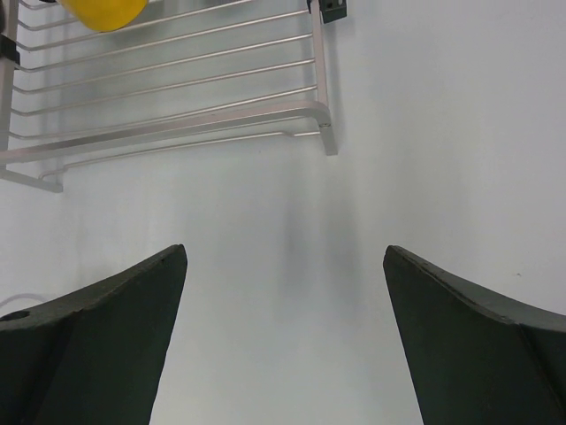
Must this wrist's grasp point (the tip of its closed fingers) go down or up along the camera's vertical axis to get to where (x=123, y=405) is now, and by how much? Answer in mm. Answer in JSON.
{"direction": "down", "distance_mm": 36}

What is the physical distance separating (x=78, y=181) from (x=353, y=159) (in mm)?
288

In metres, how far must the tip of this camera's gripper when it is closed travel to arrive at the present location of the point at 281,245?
0.160

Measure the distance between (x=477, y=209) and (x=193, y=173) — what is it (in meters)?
0.255

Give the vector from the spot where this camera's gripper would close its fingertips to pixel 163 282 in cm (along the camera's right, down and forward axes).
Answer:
(-4.3, 0.8, -2.6)

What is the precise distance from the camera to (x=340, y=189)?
30.4 centimetres

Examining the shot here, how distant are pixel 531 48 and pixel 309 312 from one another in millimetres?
290

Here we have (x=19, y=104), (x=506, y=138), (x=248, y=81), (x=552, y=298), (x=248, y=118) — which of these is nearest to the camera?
(x=248, y=118)

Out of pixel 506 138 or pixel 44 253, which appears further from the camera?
pixel 44 253

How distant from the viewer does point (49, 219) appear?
1.202 feet

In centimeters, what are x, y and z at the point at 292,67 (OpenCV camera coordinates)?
(0.5, -14.0, 33.0)

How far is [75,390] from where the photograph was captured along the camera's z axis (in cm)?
7.4

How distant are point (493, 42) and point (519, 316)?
0.303m

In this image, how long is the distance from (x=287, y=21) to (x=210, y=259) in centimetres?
24.2

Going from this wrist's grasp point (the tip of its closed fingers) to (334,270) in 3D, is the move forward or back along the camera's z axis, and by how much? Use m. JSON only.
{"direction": "forward", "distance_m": 0.146}

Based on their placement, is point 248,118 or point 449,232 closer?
point 248,118

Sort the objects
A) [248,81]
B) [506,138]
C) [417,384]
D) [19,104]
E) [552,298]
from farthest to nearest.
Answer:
[19,104]
[248,81]
[506,138]
[552,298]
[417,384]

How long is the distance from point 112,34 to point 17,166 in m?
0.183

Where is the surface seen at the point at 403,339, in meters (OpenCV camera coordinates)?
(0.043, 0.046, 0.128)

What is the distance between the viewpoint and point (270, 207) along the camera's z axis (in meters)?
0.316

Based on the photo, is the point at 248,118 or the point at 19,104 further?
the point at 19,104

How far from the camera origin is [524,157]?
27.6cm

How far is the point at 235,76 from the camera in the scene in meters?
0.339

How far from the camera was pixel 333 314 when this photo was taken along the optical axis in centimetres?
29.1

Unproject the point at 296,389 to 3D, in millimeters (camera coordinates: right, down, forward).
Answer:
(8, 147, 289)

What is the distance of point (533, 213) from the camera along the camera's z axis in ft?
0.882

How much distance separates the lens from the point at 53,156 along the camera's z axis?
0.884 ft
